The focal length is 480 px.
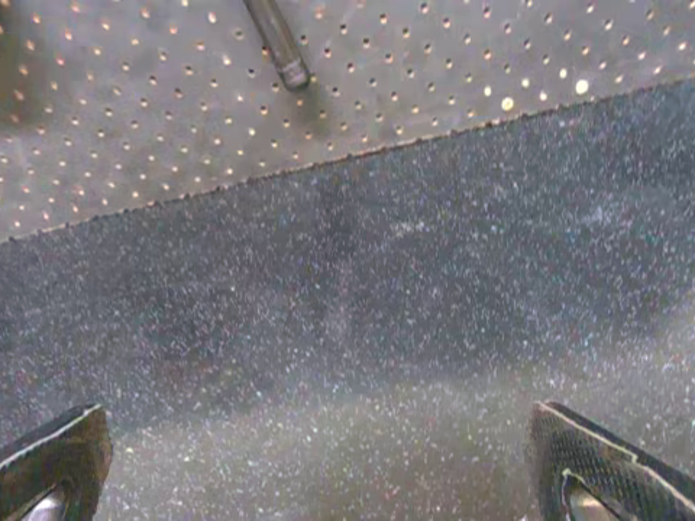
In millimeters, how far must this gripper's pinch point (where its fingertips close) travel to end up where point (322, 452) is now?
123

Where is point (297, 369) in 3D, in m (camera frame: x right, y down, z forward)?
(-0.026, 0.056, 0.241)

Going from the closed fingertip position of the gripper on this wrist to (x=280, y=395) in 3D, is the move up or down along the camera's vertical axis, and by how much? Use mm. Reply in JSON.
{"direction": "down", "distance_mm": 36}

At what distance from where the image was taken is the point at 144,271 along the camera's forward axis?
12.46 inches

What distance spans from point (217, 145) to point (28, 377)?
195 millimetres

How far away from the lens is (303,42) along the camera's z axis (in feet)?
0.987

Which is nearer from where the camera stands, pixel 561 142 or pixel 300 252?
pixel 300 252

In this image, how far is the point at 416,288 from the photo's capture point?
0.262 metres

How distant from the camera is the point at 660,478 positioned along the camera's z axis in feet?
0.227

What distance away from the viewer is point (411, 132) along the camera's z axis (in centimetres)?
34.7

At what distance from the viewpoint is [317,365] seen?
0.240m

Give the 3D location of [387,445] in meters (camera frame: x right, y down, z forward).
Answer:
(0.017, 0.080, 0.206)

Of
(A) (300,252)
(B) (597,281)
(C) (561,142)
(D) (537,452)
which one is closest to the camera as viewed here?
(D) (537,452)

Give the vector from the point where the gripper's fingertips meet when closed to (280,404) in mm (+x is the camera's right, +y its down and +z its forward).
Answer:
(-27, 39, 130)

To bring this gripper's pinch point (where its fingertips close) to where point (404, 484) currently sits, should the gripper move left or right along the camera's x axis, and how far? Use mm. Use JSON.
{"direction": "right", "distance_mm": 29}

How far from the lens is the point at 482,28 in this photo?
30.6 centimetres

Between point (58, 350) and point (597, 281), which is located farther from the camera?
point (58, 350)

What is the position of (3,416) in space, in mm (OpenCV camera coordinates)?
(-195, 88, 254)

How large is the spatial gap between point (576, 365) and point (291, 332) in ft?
0.455

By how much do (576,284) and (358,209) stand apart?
0.138 meters

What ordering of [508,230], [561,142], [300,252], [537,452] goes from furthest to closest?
1. [561,142]
2. [300,252]
3. [508,230]
4. [537,452]

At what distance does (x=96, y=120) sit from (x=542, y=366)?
12.48 inches

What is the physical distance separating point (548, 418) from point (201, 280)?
0.801 feet

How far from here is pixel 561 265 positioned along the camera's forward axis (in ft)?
0.837

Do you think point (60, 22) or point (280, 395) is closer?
point (280, 395)

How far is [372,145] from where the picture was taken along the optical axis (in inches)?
13.81

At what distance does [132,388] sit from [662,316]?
0.873 feet
